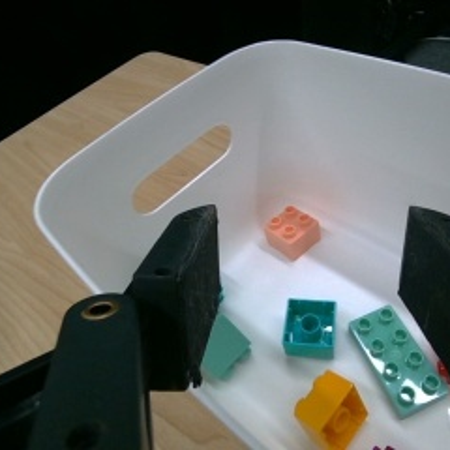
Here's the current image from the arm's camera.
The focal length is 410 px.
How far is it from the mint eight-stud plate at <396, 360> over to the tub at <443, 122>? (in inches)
Best guess: 5.6in.
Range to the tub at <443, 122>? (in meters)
The tub at <443, 122> sits about 0.215m away.
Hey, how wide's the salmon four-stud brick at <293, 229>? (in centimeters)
3.6cm
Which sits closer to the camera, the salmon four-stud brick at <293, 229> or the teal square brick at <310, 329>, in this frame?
That would be the teal square brick.
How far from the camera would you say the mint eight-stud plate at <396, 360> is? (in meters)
It's about 0.247m away.
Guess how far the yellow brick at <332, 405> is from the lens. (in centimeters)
Estimated at 21.7cm.
